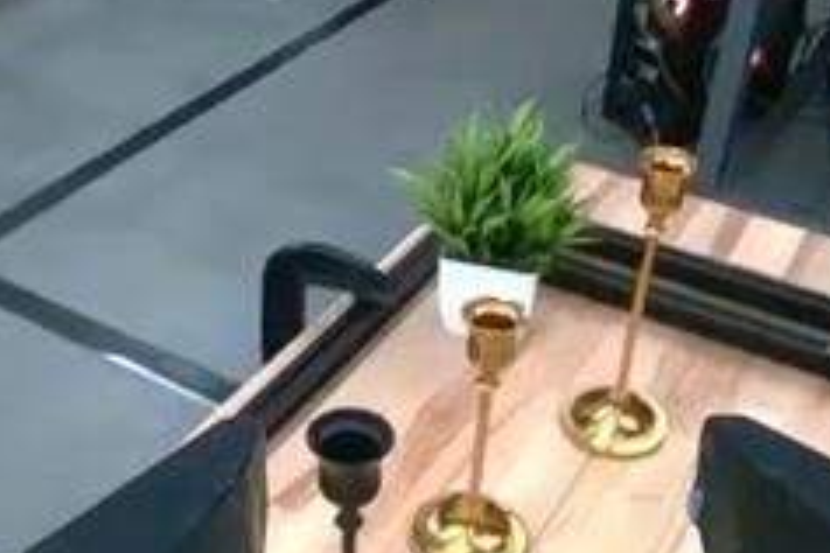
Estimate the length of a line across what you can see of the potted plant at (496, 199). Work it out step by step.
Physical span ≈ 13.9 cm
Opposite edges: (471, 120), (531, 310)
Span in the image = √((531 - 471)² + (310 - 120)²) = 199 px
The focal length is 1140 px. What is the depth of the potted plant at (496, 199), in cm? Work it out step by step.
Depth = focal length × physical span / span in the image = 1140 × 13.9 / 199 = 79.6 cm
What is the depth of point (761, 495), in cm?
9.0
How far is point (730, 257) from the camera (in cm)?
94.5
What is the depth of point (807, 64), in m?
3.189
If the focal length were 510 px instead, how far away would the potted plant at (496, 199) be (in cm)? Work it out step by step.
Depth = focal length × physical span / span in the image = 510 × 13.9 / 199 = 35.6 cm
